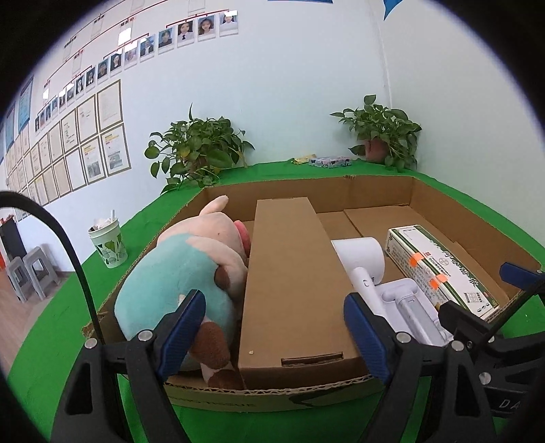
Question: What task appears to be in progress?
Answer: The gripper appears to be picking up or placing an item in a cardboard box.

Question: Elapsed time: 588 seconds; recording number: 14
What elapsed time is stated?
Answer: 588 seconds

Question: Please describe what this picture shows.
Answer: A black gripper is positioned over an open cardboard box containing a plush toy, a brown box and other items on a green surface, with potted plants and a white wall behind.

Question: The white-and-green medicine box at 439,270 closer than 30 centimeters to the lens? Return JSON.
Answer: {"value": true}

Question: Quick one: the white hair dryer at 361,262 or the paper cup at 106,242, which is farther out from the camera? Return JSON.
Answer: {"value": "paper cup"}

